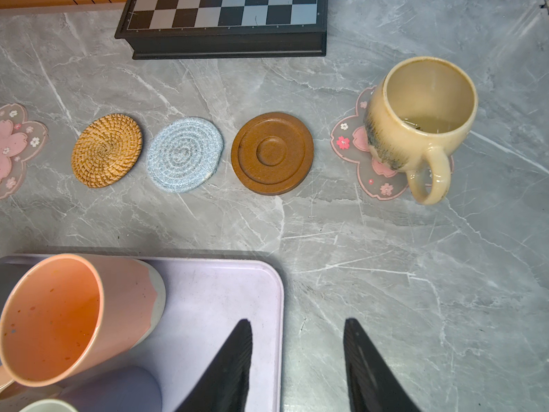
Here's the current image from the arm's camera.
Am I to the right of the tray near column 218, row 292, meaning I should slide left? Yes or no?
Yes
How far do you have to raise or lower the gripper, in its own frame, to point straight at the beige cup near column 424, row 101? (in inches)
2.3 inches up
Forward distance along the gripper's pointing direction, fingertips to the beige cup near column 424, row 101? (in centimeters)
23.0 centimeters
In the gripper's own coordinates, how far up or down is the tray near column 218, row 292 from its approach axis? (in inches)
5.0 inches down
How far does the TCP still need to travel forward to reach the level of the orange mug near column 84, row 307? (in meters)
0.113 meters
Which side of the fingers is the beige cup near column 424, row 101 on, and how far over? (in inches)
6.0 inches right
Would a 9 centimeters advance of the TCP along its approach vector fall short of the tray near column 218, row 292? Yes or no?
Yes
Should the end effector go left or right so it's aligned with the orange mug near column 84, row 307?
Left
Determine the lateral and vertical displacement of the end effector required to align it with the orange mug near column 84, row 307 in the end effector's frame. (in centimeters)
22.3 centimeters left / 12.1 centimeters down
